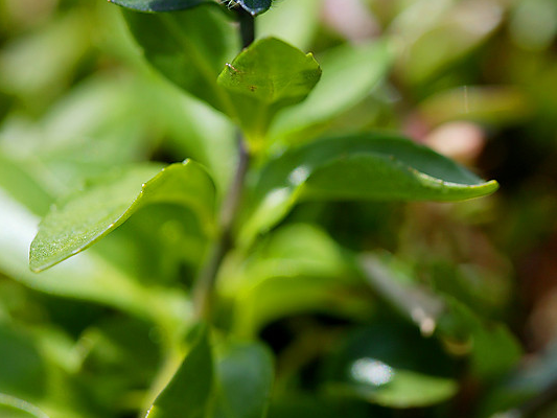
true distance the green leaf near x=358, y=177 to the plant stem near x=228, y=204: 13 millimetres
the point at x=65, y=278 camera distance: 110 millimetres
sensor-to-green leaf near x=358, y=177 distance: 97 millimetres
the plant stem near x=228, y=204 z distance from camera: 103 millimetres
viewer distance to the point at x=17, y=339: 109 millimetres
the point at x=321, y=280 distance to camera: 108 millimetres
